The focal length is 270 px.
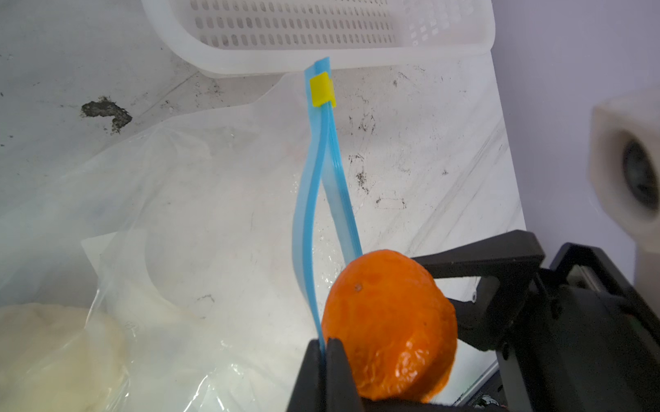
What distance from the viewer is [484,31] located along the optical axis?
0.31 meters

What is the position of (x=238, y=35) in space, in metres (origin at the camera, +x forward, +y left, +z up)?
(0.266, 0.090, 0.157)

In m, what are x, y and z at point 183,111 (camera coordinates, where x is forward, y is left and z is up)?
(0.246, 0.133, 0.080)

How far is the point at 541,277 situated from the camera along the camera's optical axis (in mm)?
139

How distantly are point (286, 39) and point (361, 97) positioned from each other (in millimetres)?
109

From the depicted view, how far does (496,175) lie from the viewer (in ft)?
1.60

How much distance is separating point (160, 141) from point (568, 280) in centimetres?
29.3

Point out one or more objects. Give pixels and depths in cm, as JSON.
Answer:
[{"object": "zip-top bag", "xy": [196, 213], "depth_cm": 24.8}, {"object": "white perforated basket", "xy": [323, 10], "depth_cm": 31.9}]

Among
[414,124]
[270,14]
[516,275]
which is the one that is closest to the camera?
[516,275]

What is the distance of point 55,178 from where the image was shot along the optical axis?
0.663 ft

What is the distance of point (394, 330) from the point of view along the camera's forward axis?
0.10 m

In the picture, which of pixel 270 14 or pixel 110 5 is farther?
pixel 270 14

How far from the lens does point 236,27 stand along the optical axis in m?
0.27

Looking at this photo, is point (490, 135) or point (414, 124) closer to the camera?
point (414, 124)

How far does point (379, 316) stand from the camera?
103 millimetres

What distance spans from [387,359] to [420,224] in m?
0.31

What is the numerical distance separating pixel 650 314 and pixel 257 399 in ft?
0.93

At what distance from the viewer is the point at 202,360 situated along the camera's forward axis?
24.6 cm
